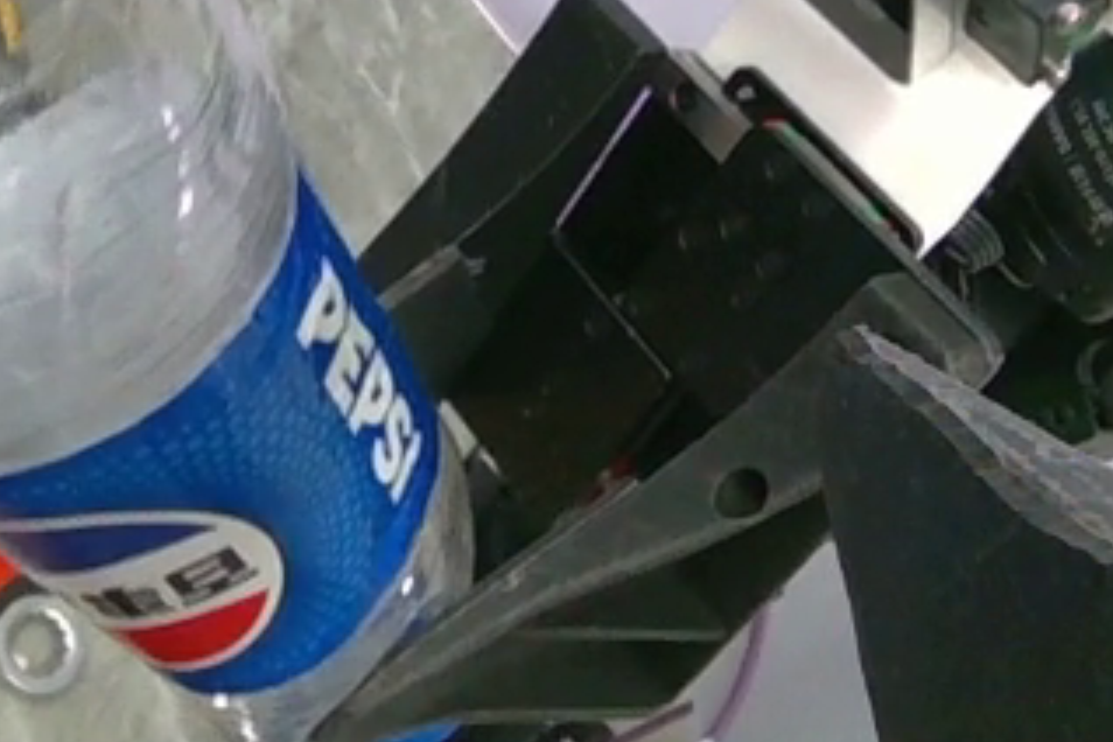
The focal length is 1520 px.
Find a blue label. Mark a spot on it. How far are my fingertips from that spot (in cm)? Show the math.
Where the fingertips would meet: at (375, 359), depth: about 14.9 cm
Blue label: at (218, 530), depth: about 18.8 cm
Ahead = object depth - fingertip depth = 18.8 - 14.9 = 3.9 cm
Right of the fingertips: about -2.1 cm
Down from the fingertips: about 2.6 cm
Distance = sqrt(ahead^2 + right^2 + down^2) = sqrt(3.9^2 + (-2.1)^2 + 2.6^2) = 5.1 cm
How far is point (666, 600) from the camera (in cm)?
27.0
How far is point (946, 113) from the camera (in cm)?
26.6
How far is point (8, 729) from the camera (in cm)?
45.4
